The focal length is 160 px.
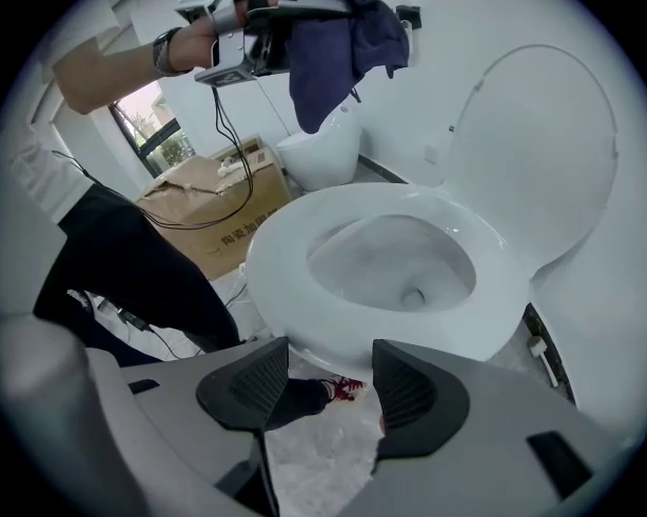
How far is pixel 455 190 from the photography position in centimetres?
32.0

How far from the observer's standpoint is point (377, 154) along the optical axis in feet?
3.67

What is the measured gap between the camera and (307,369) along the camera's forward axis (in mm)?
520

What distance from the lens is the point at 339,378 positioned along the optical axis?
0.45 metres

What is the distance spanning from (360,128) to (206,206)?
3.717 feet

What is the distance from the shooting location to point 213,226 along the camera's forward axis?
71.1 cm

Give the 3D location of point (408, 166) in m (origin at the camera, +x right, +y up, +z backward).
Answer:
(0.544, 0.601, -0.880)

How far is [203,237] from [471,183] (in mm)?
1074

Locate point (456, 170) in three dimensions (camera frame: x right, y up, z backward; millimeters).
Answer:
(334, 228, -301)

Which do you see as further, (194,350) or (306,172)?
(306,172)

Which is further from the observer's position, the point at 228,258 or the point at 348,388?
the point at 228,258

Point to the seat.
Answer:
(298, 269)

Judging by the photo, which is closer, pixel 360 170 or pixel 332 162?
pixel 332 162

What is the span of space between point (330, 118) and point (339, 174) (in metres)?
0.43

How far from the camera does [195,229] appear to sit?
677 millimetres

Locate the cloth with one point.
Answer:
[339, 42]

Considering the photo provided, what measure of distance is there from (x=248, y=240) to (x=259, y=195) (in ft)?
0.87

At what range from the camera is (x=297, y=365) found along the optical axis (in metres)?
0.54

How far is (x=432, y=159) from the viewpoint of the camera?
26.44 inches
